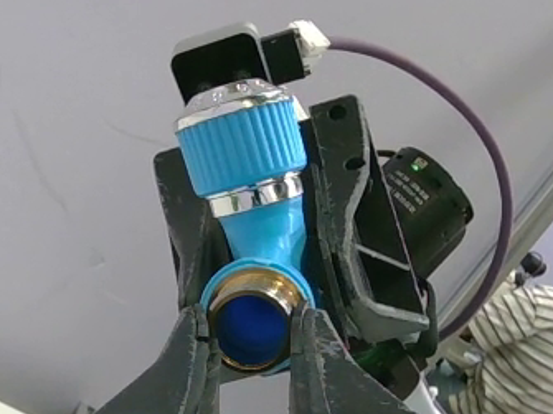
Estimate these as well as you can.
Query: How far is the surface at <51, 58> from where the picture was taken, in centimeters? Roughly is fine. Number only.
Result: 59
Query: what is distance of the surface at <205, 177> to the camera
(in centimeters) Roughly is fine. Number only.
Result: 18
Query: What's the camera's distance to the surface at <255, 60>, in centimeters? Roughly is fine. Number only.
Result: 30
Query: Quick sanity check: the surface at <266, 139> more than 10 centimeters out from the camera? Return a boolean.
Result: True
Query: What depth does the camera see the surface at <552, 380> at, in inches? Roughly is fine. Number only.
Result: 68
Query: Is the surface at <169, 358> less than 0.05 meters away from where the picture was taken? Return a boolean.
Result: False
